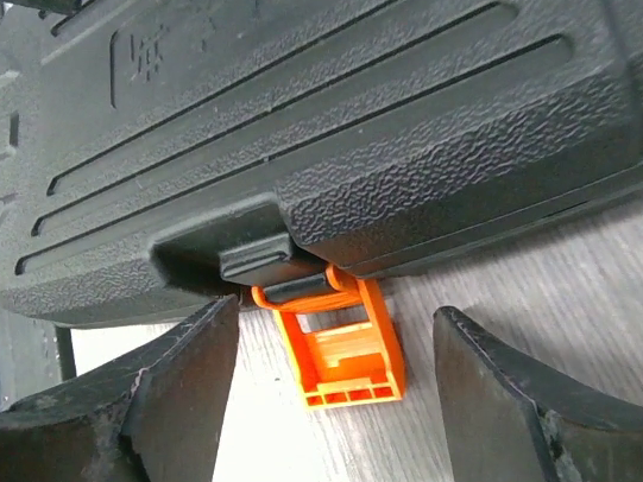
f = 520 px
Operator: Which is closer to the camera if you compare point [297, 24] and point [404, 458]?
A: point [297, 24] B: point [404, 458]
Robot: A
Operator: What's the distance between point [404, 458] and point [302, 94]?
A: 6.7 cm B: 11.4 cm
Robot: B
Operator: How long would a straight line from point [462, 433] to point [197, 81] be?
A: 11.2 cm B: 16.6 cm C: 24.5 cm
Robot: A
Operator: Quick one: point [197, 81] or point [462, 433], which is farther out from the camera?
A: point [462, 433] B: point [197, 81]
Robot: B
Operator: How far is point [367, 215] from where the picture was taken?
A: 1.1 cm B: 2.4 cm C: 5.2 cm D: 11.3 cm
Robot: D
